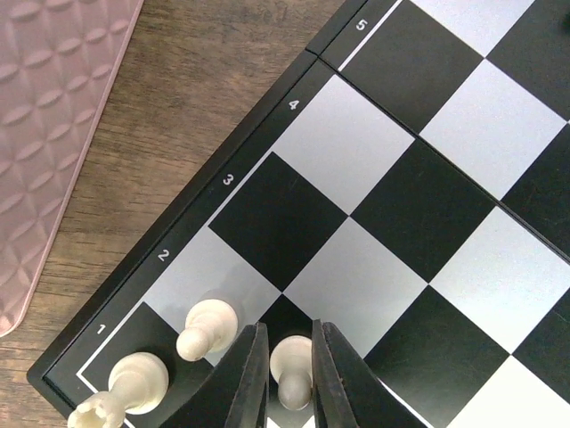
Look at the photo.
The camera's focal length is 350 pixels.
| the board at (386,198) horizontal side vs hand | right |
| the board vertical alignment error from the gripper axis, hand camera (millimeters) | up by 31 |
| fingers to the board forward along the tool axis (millimeters) | 28 |
